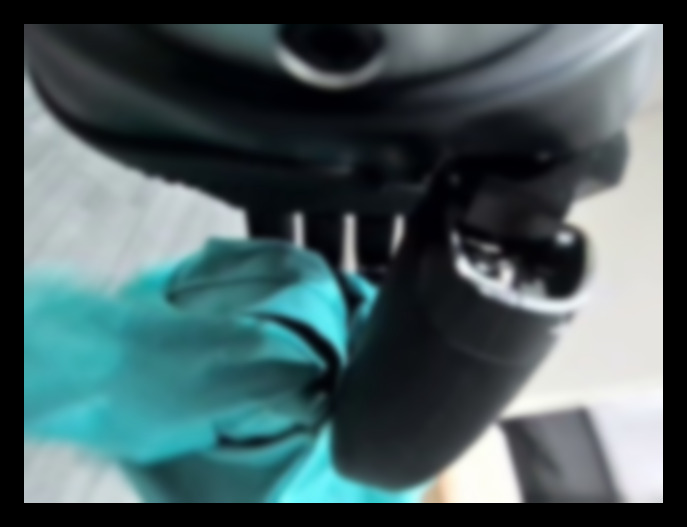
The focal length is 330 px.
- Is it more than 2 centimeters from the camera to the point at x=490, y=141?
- yep
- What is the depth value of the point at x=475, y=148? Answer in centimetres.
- Depth: 6.2 centimeters.
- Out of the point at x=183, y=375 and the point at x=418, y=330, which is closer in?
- The point at x=418, y=330 is nearer the lens.
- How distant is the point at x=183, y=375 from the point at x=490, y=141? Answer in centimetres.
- Just about 10.3 centimeters.
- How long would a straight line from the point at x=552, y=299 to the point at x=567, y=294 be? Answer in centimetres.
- 0.4 centimeters or so.
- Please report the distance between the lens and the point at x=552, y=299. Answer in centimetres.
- 6.1 centimeters, roughly.
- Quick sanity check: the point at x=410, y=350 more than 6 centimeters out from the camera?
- yep
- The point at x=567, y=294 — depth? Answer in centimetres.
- Somewhere near 6.2 centimeters.
